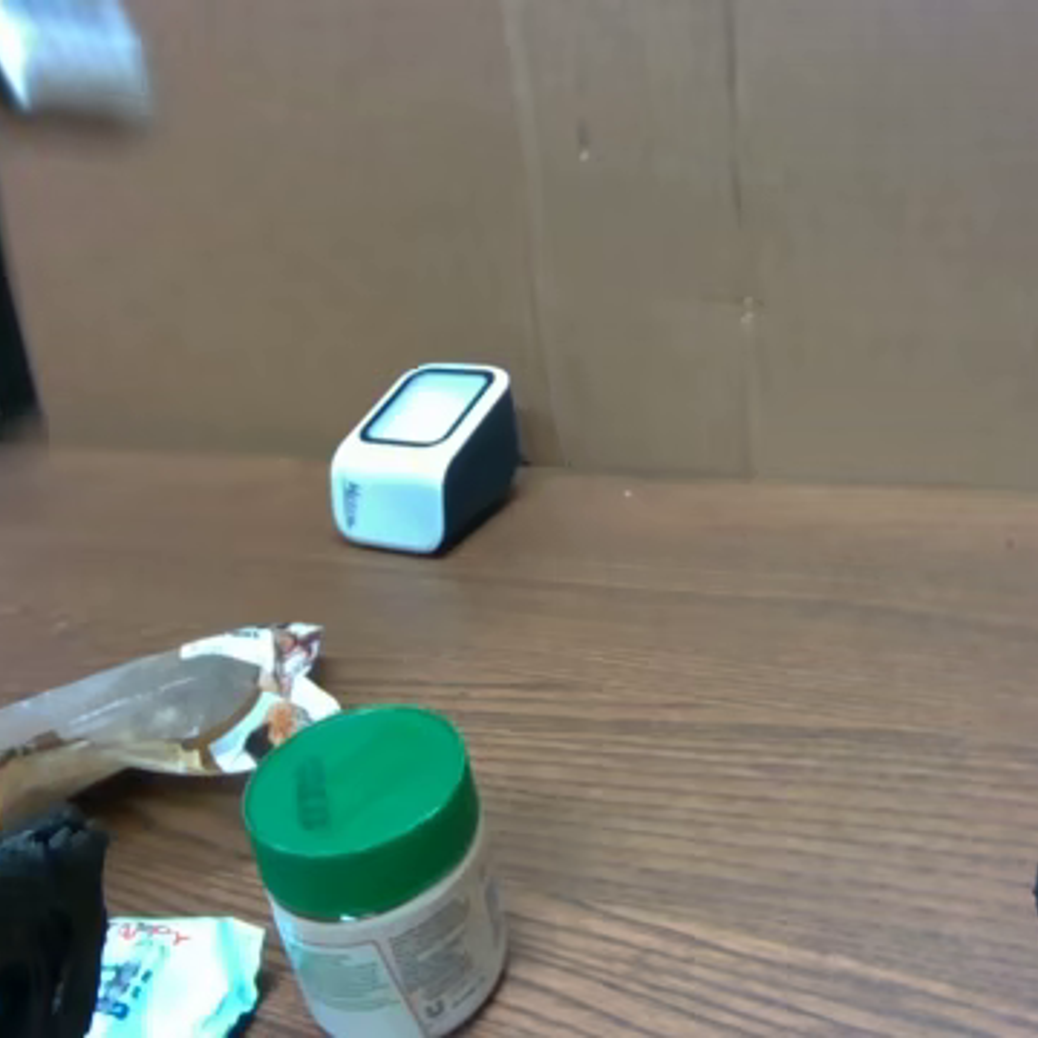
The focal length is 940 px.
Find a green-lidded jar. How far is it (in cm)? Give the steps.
Position in the image: (361, 803)
Edges: (272, 901), (486, 851)
Size in the image = √((486 - 272)² + (901 - 851)²) = 220 px
True size ≈ 6.1 cm
Distance from the camera = focal length · true size / size in the image = 940 · 6.1 / 220 = 26.1 cm
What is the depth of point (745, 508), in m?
0.607
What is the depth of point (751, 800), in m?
0.365
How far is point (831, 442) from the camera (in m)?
0.623
